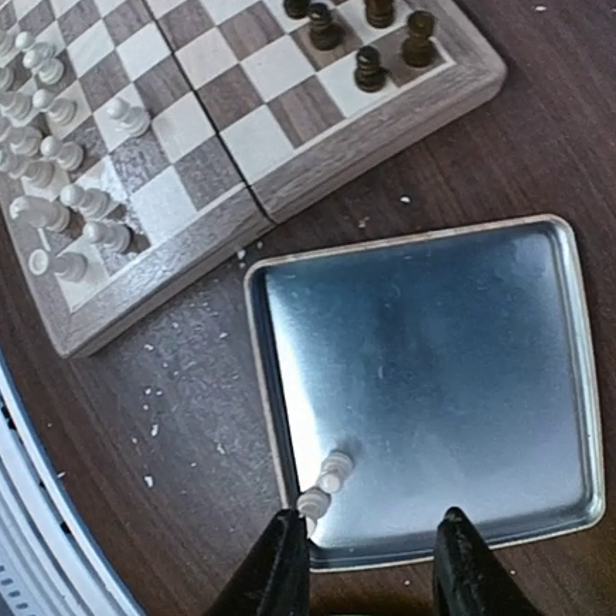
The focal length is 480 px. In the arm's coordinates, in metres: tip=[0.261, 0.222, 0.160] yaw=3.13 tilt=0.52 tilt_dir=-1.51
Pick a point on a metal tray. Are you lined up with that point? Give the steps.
Metal tray: at (469, 361)
Where the gripper would land: (381, 410)
Error right in the picture: about 0.046 m
Error up in the picture: about 0.024 m
Picture right, in the arm's axes = (cos(yaw), sin(yaw)) = (cos(3.13), sin(3.13)) = (-1.000, 0.012)
Picture up, in the arm's axes = (-sin(yaw), cos(yaw)) = (-0.012, -1.000)
Move = error right * picture right + error up * picture up = 0.046 * (-1.000, 0.012) + 0.024 * (-0.012, -1.000) = (-0.046, -0.023) m
Goal = tip + move = (0.261, 0.222) + (-0.046, -0.023) = (0.215, 0.199) m
Length of the move = sqrt((-0.046)^2 + (-0.023)^2) = 0.051 m
Lined up (within 0.02 m)? 0.051 >= 0.02, so no
